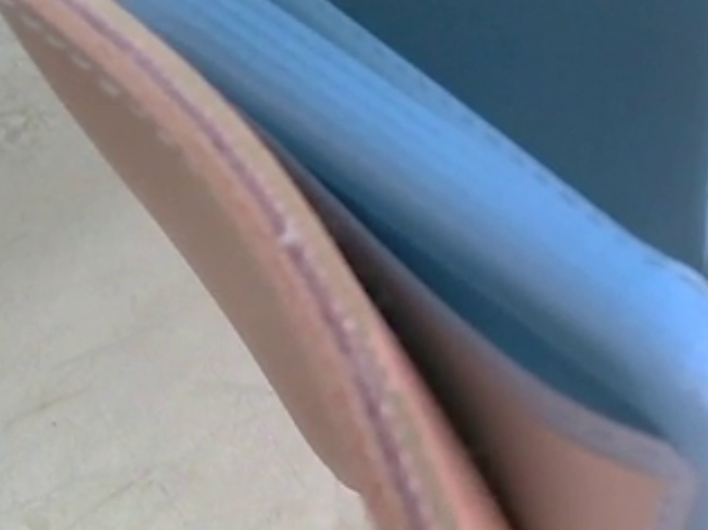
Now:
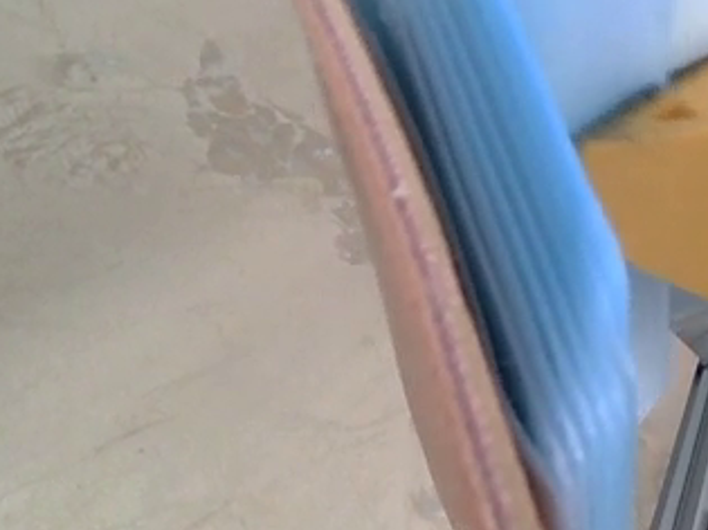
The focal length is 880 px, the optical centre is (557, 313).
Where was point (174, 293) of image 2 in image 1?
[83, 264]
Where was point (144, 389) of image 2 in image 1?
[55, 362]
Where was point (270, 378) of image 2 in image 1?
[189, 346]
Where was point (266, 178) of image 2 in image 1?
hidden
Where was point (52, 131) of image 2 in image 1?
out of view
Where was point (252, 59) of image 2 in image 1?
hidden
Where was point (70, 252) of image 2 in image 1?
out of view
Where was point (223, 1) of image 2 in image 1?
out of view
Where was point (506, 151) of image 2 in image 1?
moved
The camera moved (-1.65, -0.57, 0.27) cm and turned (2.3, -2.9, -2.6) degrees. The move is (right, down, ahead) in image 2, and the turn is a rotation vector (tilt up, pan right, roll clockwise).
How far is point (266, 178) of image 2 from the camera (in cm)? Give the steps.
Same point in image 1: hidden, so can't triangulate
Estimated depth ≈ 49.0 cm
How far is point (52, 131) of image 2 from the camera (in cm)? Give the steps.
Same point in image 1: out of view, so can't triangulate
Estimated depth ≈ 40.7 cm
